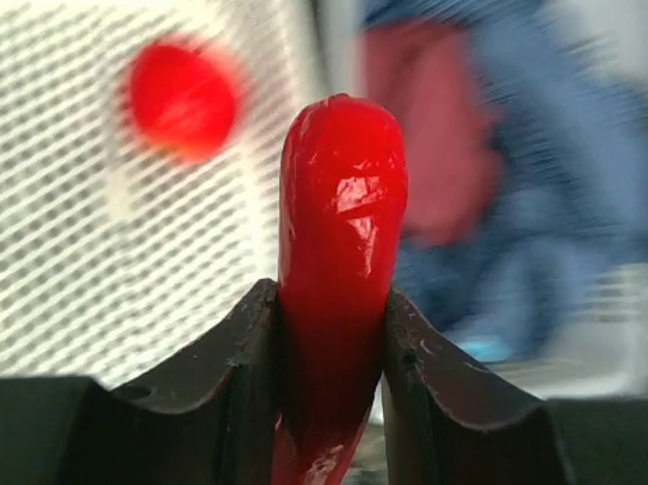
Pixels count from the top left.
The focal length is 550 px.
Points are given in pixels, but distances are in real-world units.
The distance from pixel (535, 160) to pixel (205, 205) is 24.3 cm.
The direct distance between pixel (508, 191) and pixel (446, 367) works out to 34.3 cm.
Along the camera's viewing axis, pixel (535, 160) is 38.7 cm out.
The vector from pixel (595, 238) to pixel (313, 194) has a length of 35.7 cm.
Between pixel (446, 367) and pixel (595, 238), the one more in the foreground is pixel (446, 367).
